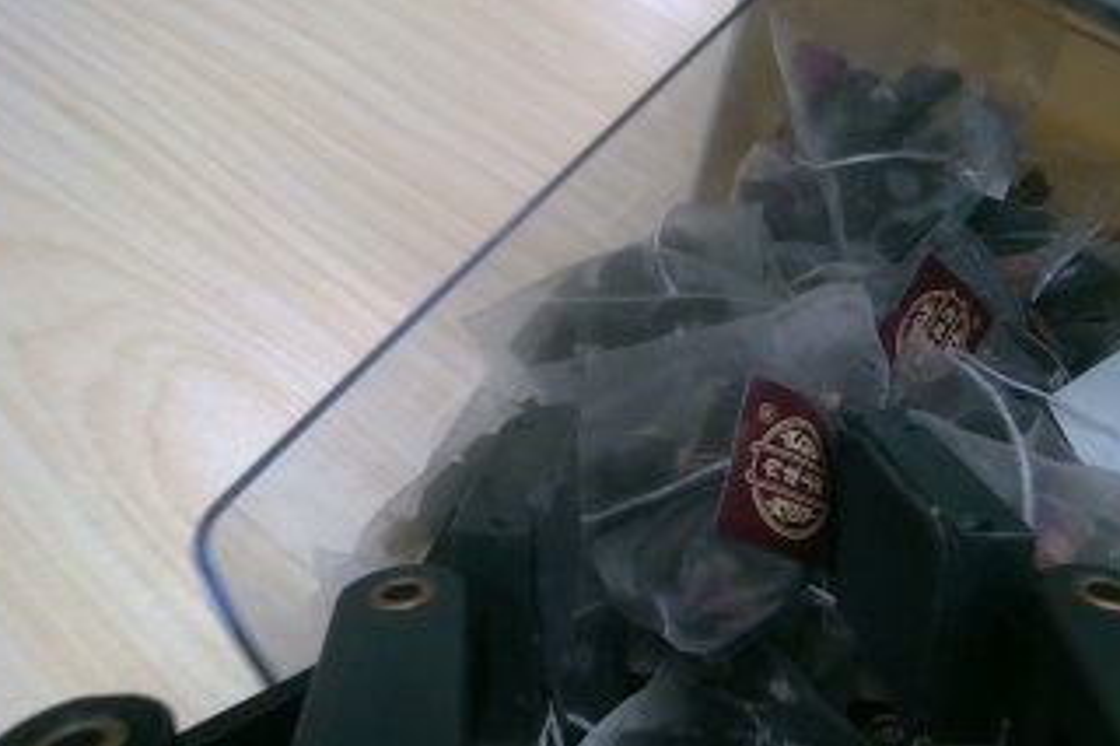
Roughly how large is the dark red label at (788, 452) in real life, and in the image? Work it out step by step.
Actual span ≈ 1.8 cm
Edge pixels: (771, 549), (799, 394)
Apparent span = √((799 − 771)² + (549 − 394)²) = 158 px
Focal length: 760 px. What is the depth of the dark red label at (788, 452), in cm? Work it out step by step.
Distance from the camera = focal length × actual span / apparent span = 760 × 1.8 / 158 = 8.7 cm
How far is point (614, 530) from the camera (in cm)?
9.1
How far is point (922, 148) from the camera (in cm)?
13.7
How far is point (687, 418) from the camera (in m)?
0.09
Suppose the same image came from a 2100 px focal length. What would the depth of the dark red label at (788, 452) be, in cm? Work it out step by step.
Distance from the camera = focal length × actual span / apparent span = 2100 × 1.8 / 158 = 23.9 cm
